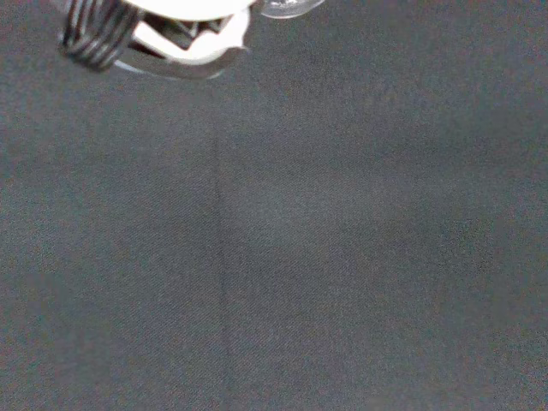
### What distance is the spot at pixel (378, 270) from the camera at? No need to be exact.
around 224 millimetres

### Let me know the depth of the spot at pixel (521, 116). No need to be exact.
around 278 millimetres

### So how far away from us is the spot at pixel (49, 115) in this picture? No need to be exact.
around 209 millimetres

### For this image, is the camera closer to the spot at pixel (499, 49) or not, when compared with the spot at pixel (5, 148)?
no

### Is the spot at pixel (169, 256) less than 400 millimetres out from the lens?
yes

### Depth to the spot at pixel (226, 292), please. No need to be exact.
around 203 millimetres

